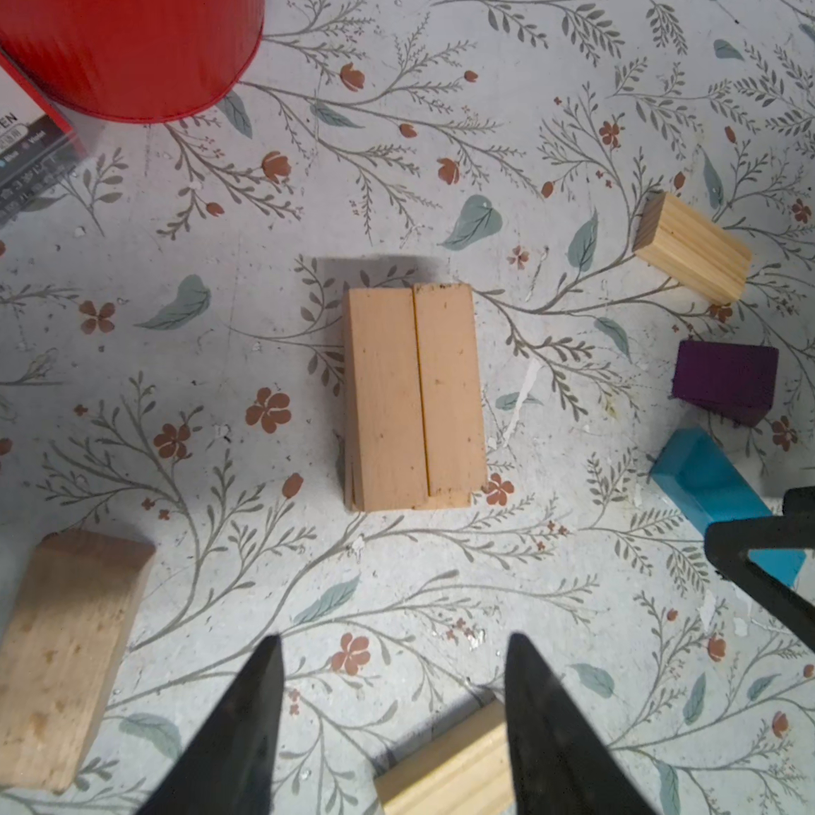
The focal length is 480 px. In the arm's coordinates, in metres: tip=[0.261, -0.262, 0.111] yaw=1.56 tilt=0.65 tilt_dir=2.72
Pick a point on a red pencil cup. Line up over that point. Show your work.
Red pencil cup: at (135, 45)
Spot straight below the gripper: (316, 561)
Error right in the image: about -0.064 m
Error up in the image: about 0.159 m
Image right, in the arm's axes = (cos(yaw), sin(yaw)) = (cos(1.56), sin(1.56)) = (0.011, 1.000)
Image up, in the arm's axes = (-sin(yaw), cos(yaw)) = (-1.000, 0.011)
Move = error right * image right + error up * image up = -0.064 * (0.011, 1.000) + 0.159 * (-1.000, 0.011) = (-0.160, -0.062) m
Target = tip + move = (0.261, -0.262) + (-0.160, -0.062) = (0.101, -0.324) m
Length of the move = sqrt((-0.160)^2 + (-0.062)^2) = 0.172 m
Already lined up (within 0.02 m)? 0.172 >= 0.02, so no
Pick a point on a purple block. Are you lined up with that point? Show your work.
Purple block: at (724, 375)
Spot straight below the gripper: (316, 561)
Error right in the image: about 0.198 m
Error up in the image: about 0.074 m
Image right, in the arm's axes = (cos(yaw), sin(yaw)) = (cos(1.56), sin(1.56)) = (0.011, 1.000)
Image up, in the arm's axes = (-sin(yaw), cos(yaw)) = (-1.000, 0.011)
Move = error right * image right + error up * image up = 0.198 * (0.011, 1.000) + 0.074 * (-1.000, 0.011) = (-0.072, 0.199) m
Target = tip + move = (0.261, -0.262) + (-0.072, 0.199) = (0.189, -0.063) m
Length of the move = sqrt((-0.072)^2 + 0.199^2) = 0.212 m
Lined up (within 0.02 m)? 0.212 >= 0.02, so no
